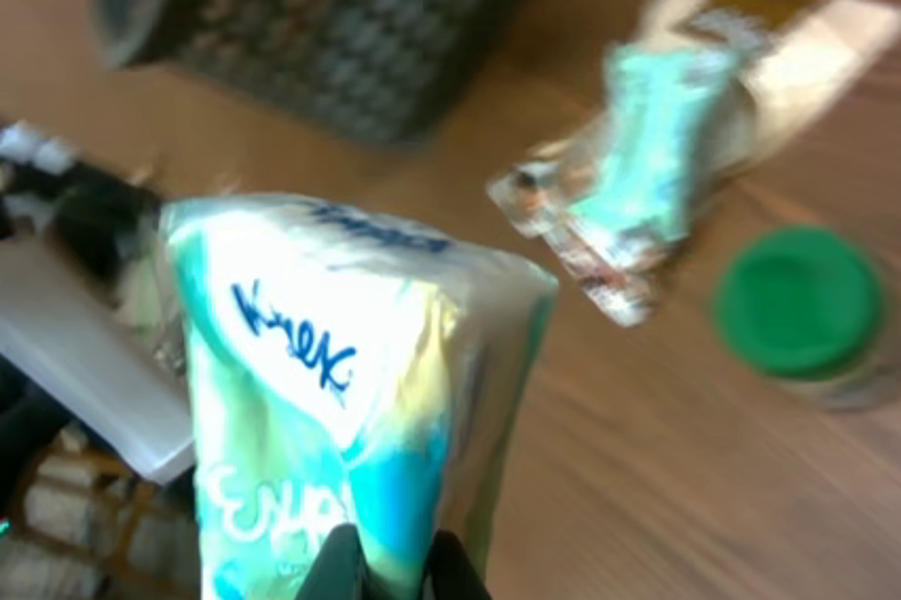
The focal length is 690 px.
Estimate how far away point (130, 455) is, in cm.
46.9
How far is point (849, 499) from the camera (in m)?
0.323
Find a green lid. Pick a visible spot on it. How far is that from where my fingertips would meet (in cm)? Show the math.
Where the fingertips would meet: pixel (415, 564), depth ≈ 9.5 cm
Green lid: pixel (800, 292), depth ≈ 28.6 cm
Forward = object depth − fingertip depth = 28.6 − 9.5 = 19.1 cm
Right of the fingertips ≈ 16.1 cm
Down from the fingertips ≈ -4.4 cm
Total distance = √(forward² + right² + down²) = √(19.1² + 16.1² + (-4.4)²) = 25.4 cm
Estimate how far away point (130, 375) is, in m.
0.448
